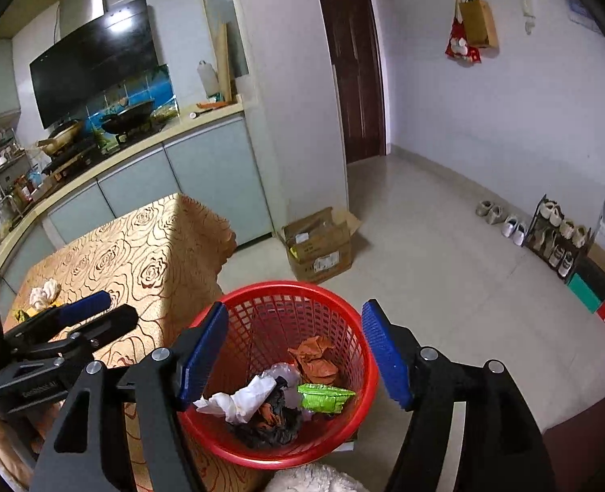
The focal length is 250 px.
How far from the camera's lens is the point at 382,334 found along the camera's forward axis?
0.300 feet

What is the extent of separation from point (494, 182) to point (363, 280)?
1226 millimetres

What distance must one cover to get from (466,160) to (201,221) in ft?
5.90

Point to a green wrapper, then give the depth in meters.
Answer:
[323,396], 0.228 meters

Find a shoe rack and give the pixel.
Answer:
(560, 236)

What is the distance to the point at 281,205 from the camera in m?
1.07

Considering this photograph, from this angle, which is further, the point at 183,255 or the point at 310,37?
the point at 310,37

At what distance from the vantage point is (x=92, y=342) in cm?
9.6

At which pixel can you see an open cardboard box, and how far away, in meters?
(321,244), 1.031 meters

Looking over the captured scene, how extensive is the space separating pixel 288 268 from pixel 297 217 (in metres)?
0.29

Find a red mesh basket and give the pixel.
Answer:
[362, 342]

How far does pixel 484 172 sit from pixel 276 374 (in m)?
1.83

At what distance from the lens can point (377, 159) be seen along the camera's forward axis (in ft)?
6.87

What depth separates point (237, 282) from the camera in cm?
123.5

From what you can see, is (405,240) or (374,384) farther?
(405,240)

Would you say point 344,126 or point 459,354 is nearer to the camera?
point 459,354

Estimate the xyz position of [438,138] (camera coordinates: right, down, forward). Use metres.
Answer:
(1.078, -0.845, 1.615)

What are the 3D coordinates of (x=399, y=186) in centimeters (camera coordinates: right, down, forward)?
(70.9, -43.2, 168.7)

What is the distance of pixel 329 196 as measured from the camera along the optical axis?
1.11m

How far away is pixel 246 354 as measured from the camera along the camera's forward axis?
0.32 metres

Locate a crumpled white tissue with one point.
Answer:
(44, 292)

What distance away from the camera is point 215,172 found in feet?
3.51

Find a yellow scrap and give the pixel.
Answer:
[23, 314]
